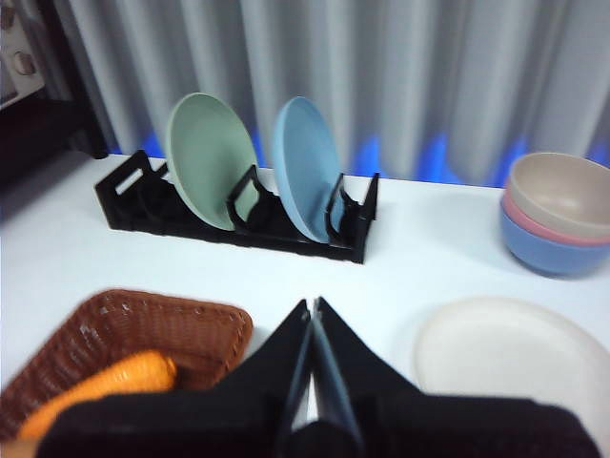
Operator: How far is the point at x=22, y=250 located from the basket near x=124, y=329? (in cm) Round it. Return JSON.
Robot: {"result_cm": 29}
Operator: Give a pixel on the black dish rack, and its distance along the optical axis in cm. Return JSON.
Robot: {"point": [239, 223], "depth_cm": 63}
